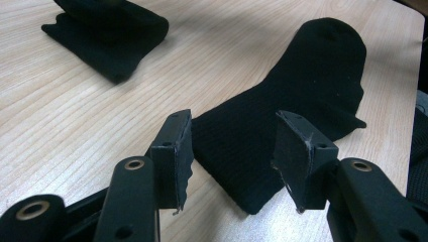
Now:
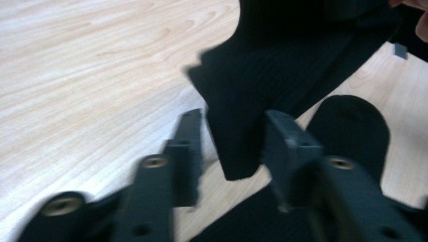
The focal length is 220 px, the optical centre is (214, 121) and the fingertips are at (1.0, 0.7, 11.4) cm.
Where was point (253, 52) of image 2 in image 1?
out of view
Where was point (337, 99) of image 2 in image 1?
[315, 22]
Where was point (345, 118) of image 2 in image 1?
[324, 36]
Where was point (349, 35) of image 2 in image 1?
out of view
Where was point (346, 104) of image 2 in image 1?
[324, 25]
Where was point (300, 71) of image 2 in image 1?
out of view
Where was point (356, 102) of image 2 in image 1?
[334, 23]
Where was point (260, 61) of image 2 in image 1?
out of view
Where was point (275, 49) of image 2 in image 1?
out of view
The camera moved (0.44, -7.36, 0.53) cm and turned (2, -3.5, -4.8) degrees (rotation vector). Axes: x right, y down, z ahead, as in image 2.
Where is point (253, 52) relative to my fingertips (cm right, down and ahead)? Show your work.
In image 1: out of view, so can't triangulate
Depth by eye: about 11.1 cm
Right of the camera = (x - centre x) * depth / focal length = (253 - 214) * 11.1 / 220 = 2.0 cm
Down from the camera = (y - centre y) * depth / focal length = (52 - 121) * 11.1 / 220 = -3.5 cm
From the fingertips = (right, down, depth) - fingertips = (2.0, -3.5, 11.1) - (1.0, 0.7, 11.4) = (1.0, -4.2, -0.3) cm
Would closing now pinch that exact spot? no
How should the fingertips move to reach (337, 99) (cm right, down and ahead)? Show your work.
In image 1: (315, 22)
Lens distortion: small
Without the rotation = (315, 22) rotated by (-2, 3.5, 4.8) degrees = (338, 38)
Shift in y = 38 - 99 = -61 px
Pixels from centre = 38 - 121 = -83 px
Depth = (focal length * move down - pixels from centre * move ahead) / shift = (220 * (-7.36) - (-83) * 0.53) / (-61) = (-1619.2 - (-43.99)) / (-61) = -1575.21 / (-61) = 25.8 cm
Right of the camera: about 14.6 cm
Down from the camera: about -2.6 cm
From the fingertips = (right, down, depth) - fingertips = (14.6, -2.6, 25.8) - (1.0, 0.7, 11.4) = (13.6, -3.3, 14.4) cm
Would closing now pinch that exact spot? no
